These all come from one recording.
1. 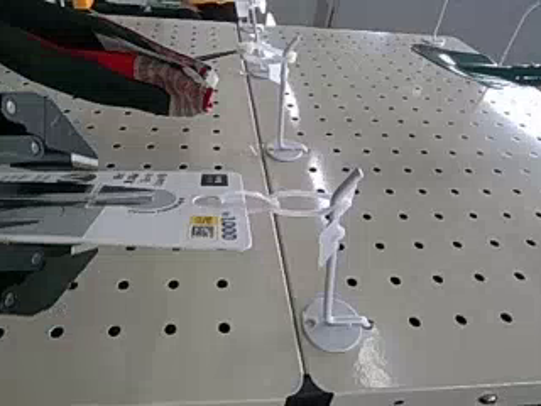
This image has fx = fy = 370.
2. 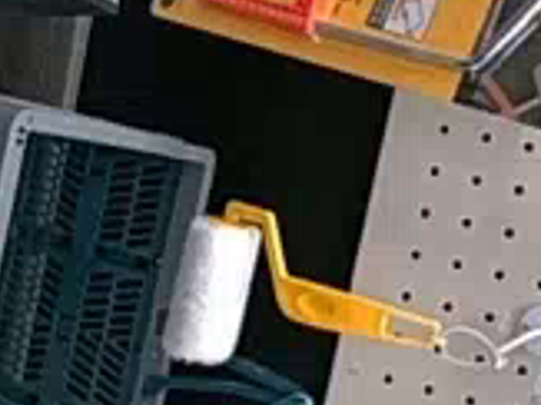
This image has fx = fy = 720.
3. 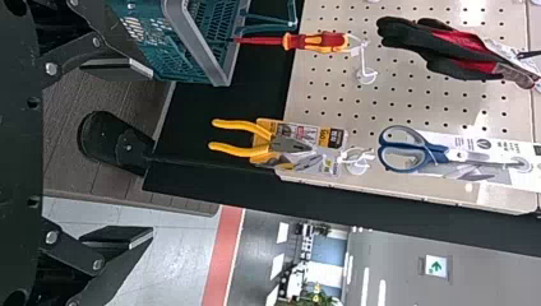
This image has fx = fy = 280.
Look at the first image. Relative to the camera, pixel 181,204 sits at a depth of 139 mm.
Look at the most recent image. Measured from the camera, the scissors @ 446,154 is 363 mm away.
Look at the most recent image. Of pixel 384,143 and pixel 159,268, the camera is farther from pixel 159,268.
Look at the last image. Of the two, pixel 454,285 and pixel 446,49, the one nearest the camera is pixel 446,49.
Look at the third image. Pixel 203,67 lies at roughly 467 mm from the camera.
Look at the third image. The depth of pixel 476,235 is 436 mm.
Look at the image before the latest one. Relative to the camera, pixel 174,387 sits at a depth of 531 mm.
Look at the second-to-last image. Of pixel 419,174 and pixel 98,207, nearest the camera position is pixel 419,174.
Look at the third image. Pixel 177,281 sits 2428 mm from the camera.
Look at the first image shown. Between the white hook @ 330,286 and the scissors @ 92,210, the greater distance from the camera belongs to the white hook.
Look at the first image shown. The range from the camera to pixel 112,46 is 229 mm.
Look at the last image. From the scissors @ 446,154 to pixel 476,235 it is 175 mm.
